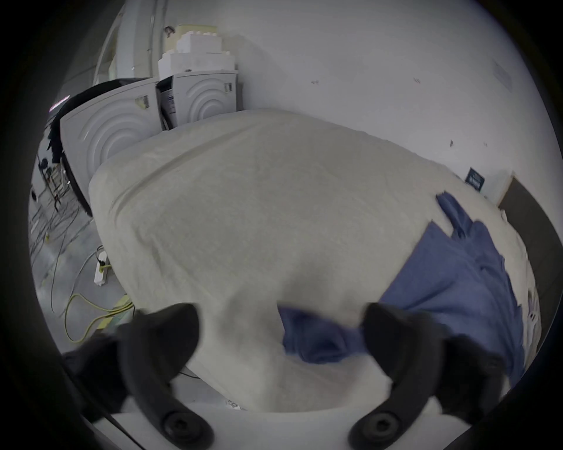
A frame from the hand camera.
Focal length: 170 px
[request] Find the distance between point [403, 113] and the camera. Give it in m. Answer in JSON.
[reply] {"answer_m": 0.682}
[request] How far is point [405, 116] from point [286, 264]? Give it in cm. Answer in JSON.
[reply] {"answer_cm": 114.8}
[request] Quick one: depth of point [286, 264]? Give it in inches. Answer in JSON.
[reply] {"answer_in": 7.6}
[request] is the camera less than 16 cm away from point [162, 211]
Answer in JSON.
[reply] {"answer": false}
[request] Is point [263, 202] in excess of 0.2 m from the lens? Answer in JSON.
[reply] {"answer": true}
